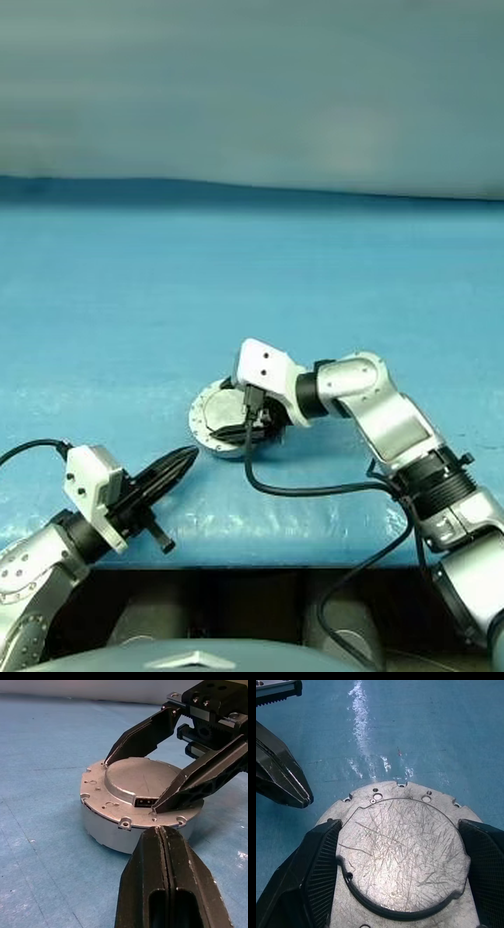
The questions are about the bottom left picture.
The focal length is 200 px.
If I'm looking through this camera, how far away is the motor housing located at (105, 830)? (in m)

0.133 metres.

What depth would a depth sensor at the camera report for the spot at pixel (95, 779)? (in m)

0.157 metres.

0.4 metres: is the spot at pixel (101, 702) farther than that from the camera? Reply YES or NO.

YES.

Estimate the extra distance from the camera to the spot at pixel (12, 737) compared with the spot at pixel (240, 742). (in m)

0.155 metres.

